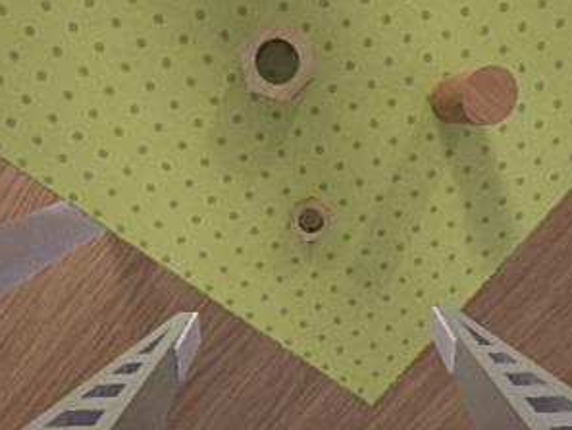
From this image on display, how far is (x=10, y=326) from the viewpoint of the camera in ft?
3.661

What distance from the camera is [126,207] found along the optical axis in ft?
0.581

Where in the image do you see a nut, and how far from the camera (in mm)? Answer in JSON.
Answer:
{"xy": [311, 230], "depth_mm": 174}

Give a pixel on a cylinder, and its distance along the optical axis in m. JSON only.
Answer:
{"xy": [474, 97], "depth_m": 0.132}

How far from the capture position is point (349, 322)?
0.619ft

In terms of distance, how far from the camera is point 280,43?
0.517ft

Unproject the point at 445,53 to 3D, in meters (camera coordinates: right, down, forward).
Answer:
(0.066, -0.066, 0.159)

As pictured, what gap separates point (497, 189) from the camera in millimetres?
172

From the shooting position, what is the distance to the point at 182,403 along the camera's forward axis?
1.168 m

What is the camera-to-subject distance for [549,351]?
3.668 feet

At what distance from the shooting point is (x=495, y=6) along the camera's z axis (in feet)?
0.507
